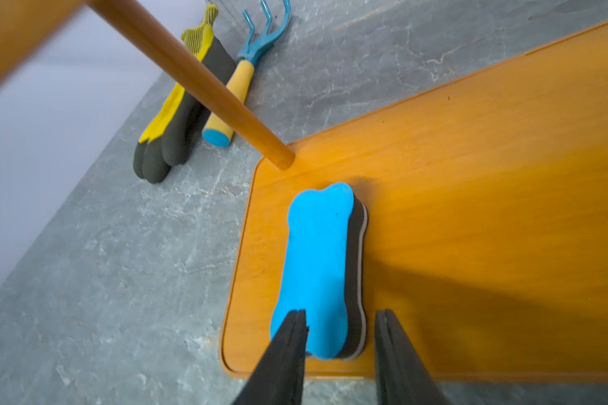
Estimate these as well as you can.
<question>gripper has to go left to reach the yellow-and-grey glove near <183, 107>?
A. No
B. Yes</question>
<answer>B.</answer>
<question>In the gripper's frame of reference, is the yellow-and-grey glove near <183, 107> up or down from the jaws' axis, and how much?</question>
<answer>Up 0.019 m</answer>
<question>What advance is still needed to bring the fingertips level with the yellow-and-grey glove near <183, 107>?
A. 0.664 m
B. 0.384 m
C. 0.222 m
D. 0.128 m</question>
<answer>C.</answer>
